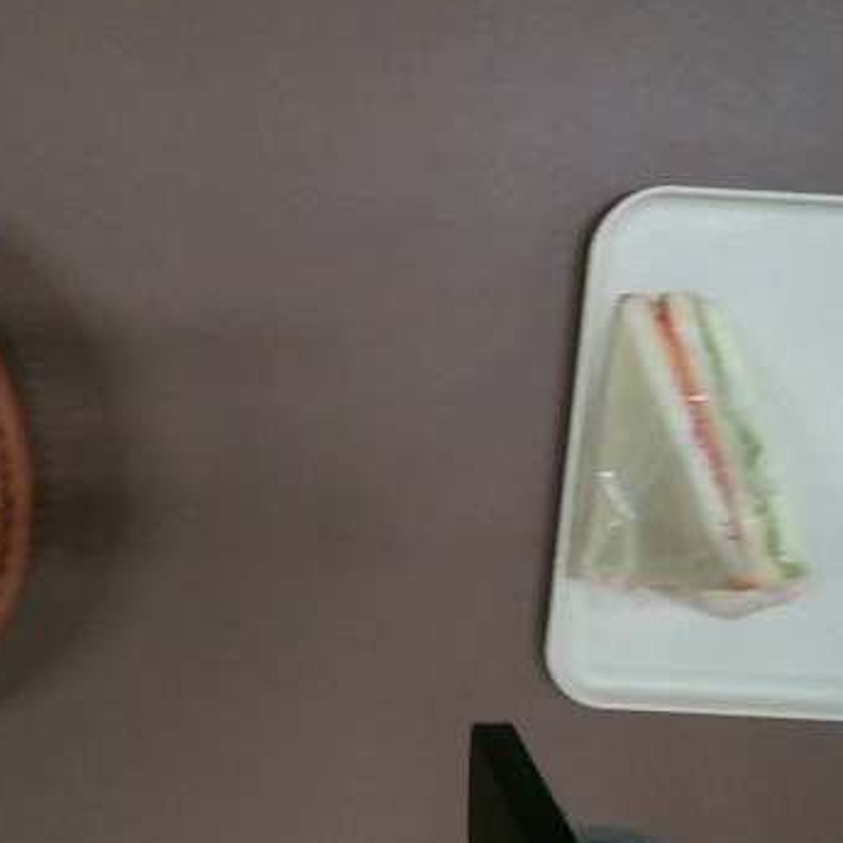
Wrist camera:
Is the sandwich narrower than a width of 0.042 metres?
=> No
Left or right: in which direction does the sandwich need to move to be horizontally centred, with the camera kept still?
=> Left
